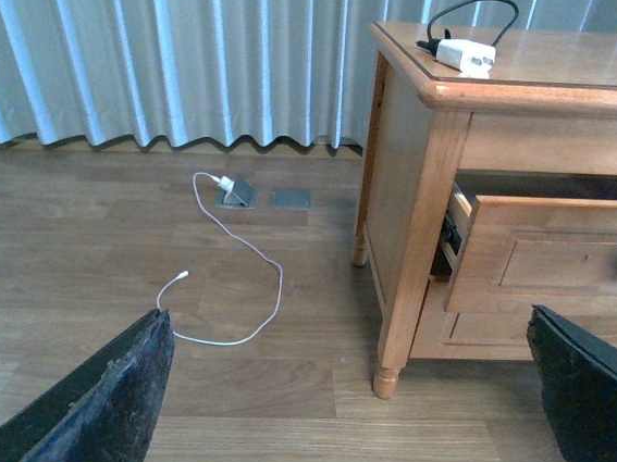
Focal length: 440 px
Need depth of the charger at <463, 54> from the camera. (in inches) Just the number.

16.8

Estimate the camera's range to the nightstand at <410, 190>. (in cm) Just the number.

51.1

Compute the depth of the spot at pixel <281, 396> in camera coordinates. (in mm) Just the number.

706

